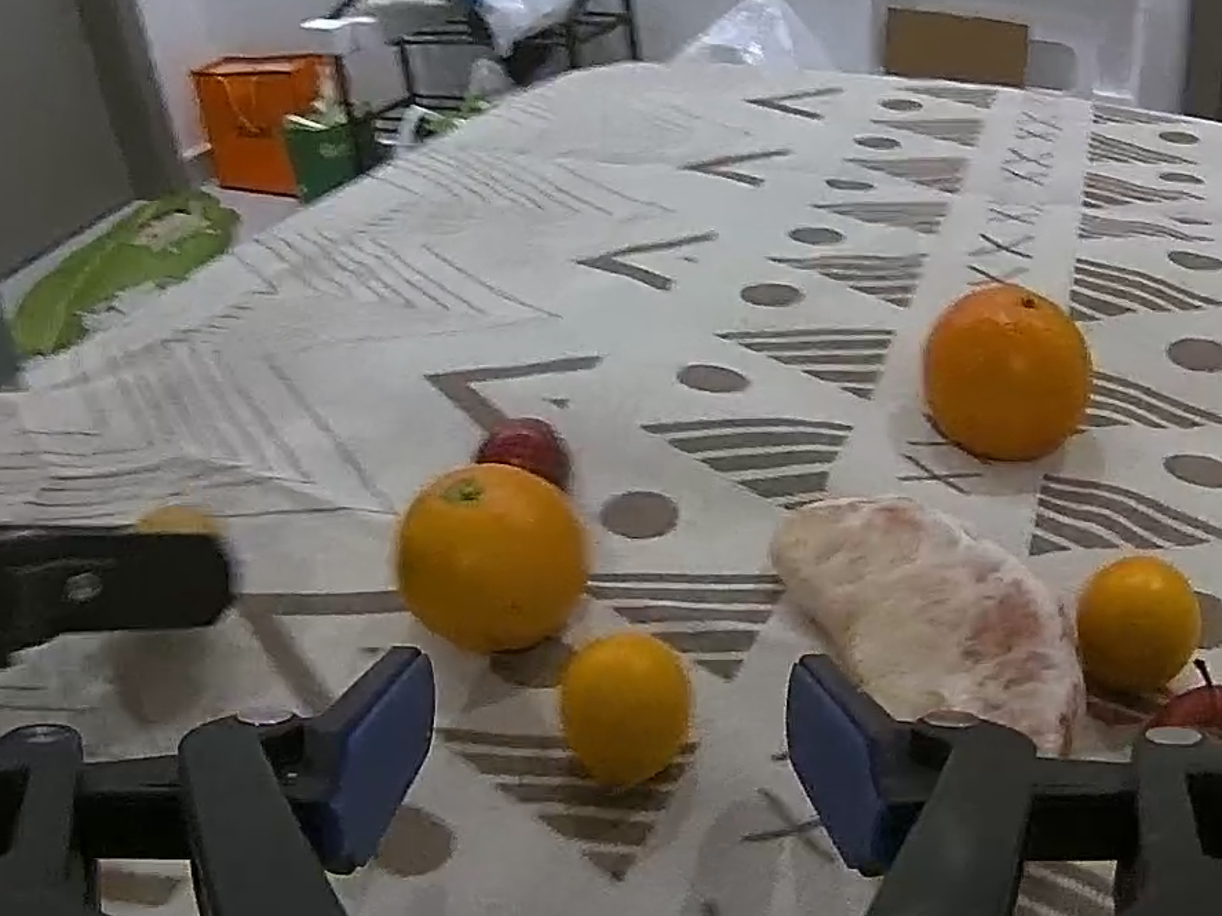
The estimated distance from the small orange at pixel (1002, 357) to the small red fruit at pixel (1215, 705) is 9.9 cm.
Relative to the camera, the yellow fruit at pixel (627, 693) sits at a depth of 17.3 cm.
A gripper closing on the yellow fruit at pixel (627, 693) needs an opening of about 2.3 cm.
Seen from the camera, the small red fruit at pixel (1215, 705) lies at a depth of 14.6 cm.
